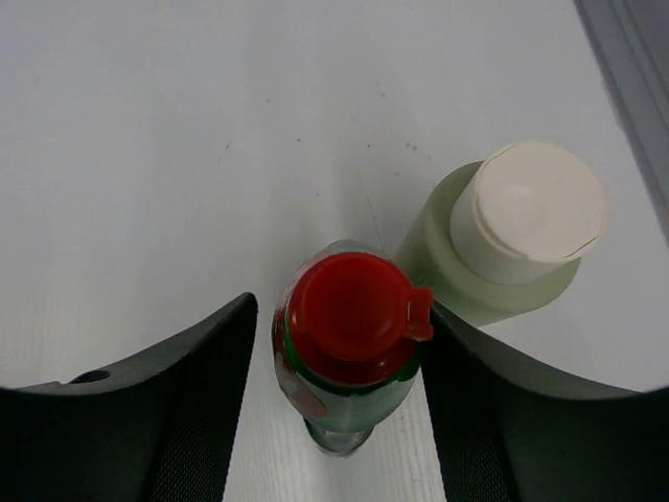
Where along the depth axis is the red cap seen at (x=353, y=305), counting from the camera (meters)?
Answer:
0.112 m
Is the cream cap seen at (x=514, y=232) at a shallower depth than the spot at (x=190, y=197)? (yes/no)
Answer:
yes
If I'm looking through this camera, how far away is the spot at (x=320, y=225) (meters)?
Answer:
0.285 m
